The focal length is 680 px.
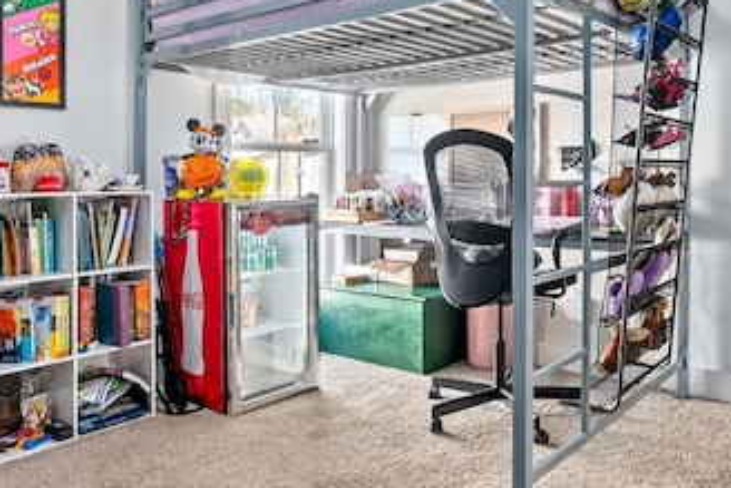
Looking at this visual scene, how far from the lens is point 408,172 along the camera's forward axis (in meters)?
4.17

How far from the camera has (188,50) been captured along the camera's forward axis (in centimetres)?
291

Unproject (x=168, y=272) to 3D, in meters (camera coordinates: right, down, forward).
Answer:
(-0.85, 0.12, 3.13)

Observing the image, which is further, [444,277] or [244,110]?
[244,110]

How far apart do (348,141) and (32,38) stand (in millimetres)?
1895

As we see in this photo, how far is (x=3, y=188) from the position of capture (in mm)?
2596

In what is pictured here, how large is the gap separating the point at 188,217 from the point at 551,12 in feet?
5.77

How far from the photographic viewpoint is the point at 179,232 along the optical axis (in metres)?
3.11

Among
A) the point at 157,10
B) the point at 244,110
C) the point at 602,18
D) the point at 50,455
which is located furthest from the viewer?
the point at 244,110

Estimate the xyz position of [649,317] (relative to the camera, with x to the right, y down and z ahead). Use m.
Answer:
(1.09, 0.28, 2.51)

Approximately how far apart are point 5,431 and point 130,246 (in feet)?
2.57

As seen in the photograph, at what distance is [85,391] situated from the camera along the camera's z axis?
2.87 m

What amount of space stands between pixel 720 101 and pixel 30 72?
2.89 metres

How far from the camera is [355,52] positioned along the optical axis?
2.98m

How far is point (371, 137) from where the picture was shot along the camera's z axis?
14.3 ft

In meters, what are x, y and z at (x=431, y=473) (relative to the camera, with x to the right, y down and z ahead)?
(0.22, 0.75, 2.27)

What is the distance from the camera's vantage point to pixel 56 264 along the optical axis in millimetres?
2729

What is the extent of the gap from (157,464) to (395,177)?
212 centimetres

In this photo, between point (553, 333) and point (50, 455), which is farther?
point (553, 333)

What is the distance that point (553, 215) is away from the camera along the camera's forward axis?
3426mm

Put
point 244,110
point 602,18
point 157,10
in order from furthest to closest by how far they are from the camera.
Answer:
point 244,110 > point 157,10 > point 602,18

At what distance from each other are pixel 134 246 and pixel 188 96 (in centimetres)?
91

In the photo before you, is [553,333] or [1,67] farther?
[553,333]
